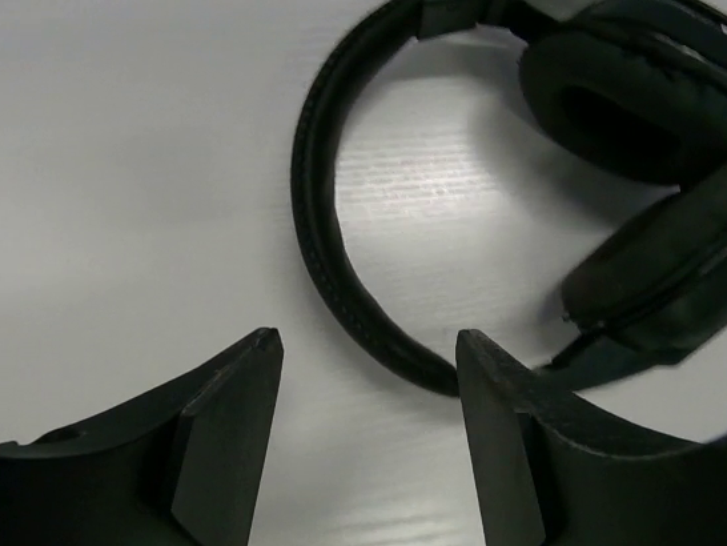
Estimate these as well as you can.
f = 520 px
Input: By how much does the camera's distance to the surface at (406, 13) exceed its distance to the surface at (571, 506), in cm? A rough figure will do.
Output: 13 centimetres.
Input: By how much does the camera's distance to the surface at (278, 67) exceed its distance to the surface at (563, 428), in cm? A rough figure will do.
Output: 14 centimetres.
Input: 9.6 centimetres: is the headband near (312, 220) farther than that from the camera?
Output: Yes.
